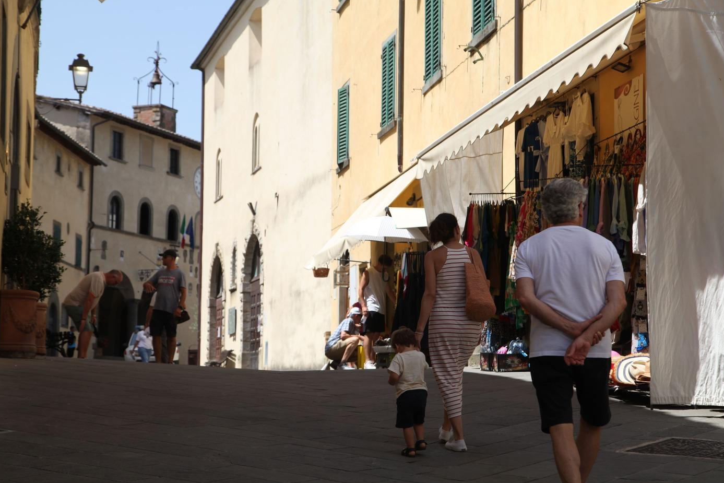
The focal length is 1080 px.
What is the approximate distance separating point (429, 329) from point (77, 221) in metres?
41.1

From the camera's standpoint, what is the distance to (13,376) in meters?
10.8

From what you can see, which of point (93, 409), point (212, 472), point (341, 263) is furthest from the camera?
point (341, 263)

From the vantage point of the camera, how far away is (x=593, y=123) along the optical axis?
11.5m

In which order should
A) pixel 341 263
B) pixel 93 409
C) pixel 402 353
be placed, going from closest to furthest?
pixel 402 353 < pixel 93 409 < pixel 341 263

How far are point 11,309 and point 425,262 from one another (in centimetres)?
897

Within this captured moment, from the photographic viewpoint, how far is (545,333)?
4.84 m

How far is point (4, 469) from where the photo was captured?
5778 mm

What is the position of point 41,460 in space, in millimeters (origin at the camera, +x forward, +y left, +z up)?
(6063, 1791, -1225)

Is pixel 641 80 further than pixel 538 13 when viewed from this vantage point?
No

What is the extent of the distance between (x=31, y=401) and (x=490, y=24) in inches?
319

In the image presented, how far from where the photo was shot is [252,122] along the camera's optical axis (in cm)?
2974

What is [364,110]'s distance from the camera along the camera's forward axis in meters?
20.6

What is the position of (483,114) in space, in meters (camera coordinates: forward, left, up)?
(10.55, -1.18, 1.24)

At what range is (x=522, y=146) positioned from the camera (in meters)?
13.2

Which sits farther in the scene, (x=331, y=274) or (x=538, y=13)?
(x=331, y=274)

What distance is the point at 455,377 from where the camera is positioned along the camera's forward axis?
706 centimetres

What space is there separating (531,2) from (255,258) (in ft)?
58.6

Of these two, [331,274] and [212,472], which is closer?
[212,472]

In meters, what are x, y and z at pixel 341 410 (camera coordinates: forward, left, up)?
(8.94, 0.17, -1.39)

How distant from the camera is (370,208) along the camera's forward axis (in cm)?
1642

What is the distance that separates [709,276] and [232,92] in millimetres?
25829

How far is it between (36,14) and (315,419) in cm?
1473
